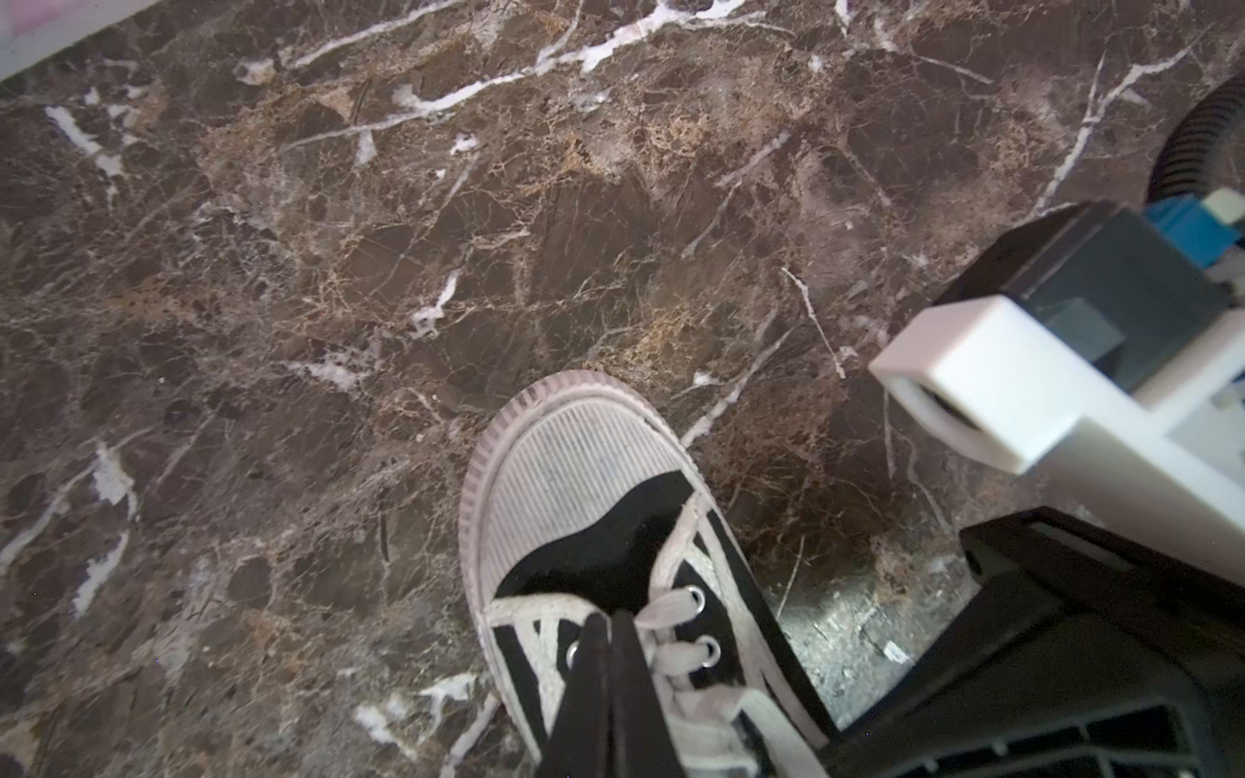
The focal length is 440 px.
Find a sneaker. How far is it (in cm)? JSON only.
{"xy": [590, 517], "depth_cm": 14.3}
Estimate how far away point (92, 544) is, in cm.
16.1
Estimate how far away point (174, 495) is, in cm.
16.6
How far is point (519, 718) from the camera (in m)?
0.14
